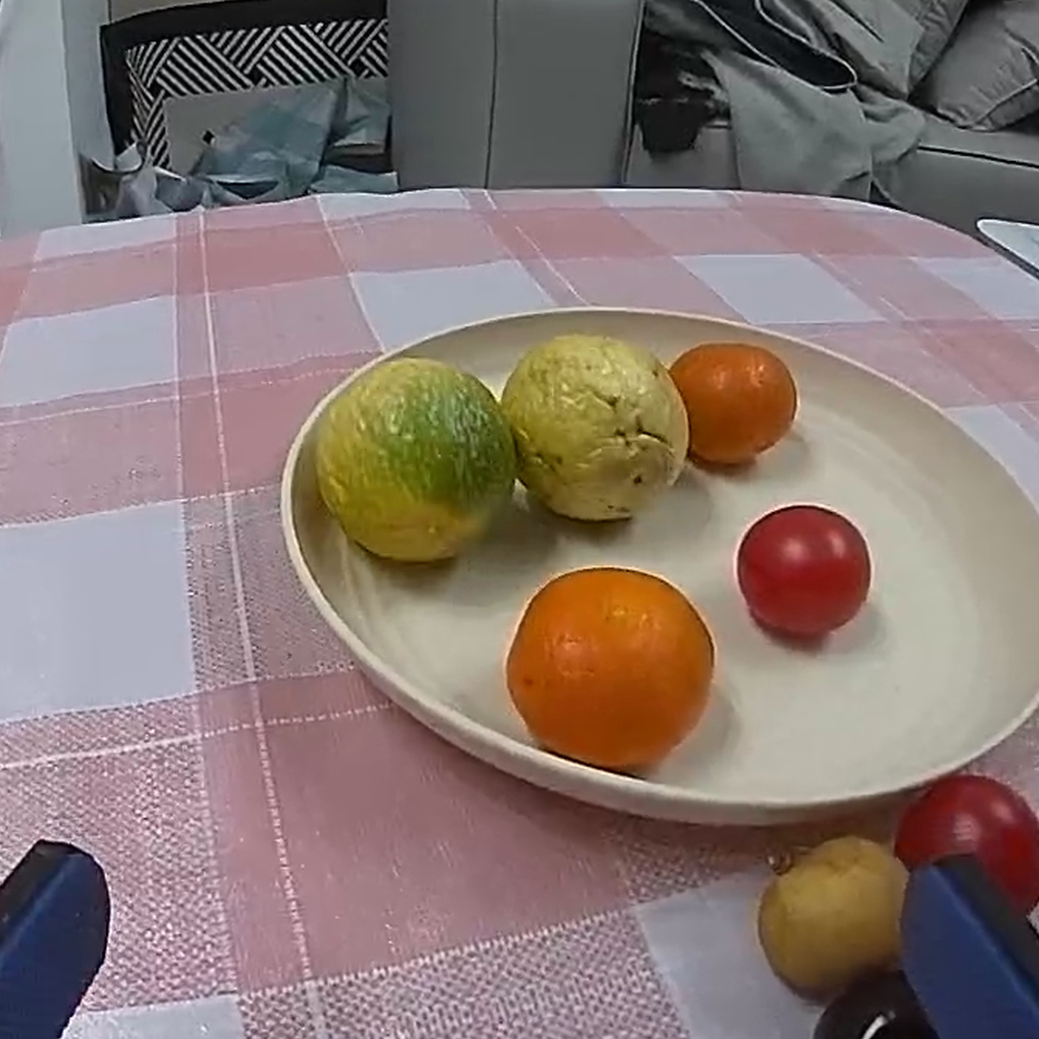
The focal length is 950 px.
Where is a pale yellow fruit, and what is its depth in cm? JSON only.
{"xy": [596, 429], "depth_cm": 22.0}
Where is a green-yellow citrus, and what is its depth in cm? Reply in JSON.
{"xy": [418, 455], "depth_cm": 20.4}
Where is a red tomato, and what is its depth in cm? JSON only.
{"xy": [804, 571], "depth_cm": 20.5}
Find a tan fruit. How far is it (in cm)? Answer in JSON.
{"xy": [831, 911], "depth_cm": 14.3}
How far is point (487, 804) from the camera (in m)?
0.185
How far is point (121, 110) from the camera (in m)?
1.458
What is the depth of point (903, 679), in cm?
21.2
